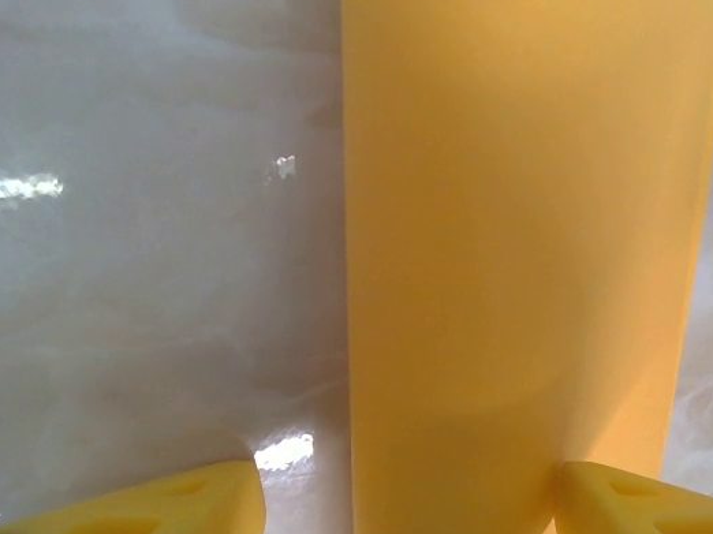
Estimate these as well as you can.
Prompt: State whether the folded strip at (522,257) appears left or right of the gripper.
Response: right

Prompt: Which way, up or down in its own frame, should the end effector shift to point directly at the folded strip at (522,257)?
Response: up

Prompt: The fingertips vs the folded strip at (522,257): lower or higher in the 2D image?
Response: lower

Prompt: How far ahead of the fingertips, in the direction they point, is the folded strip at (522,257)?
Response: 1.8 centimetres

